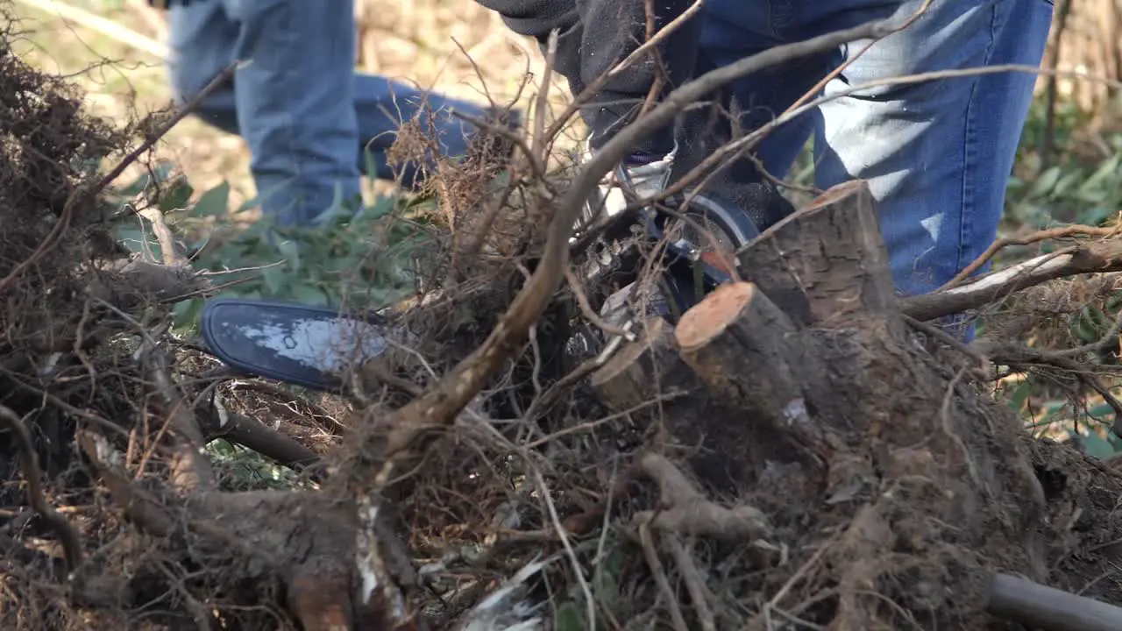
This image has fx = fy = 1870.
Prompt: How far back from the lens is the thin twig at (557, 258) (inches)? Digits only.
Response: 61.2

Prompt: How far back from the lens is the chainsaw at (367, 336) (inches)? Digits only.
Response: 69.8

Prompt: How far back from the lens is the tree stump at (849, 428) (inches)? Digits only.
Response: 66.4

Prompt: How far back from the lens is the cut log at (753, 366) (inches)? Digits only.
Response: 64.8

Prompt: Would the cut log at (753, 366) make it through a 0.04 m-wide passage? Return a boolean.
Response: False

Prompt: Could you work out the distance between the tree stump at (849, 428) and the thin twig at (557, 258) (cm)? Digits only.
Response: 32.9

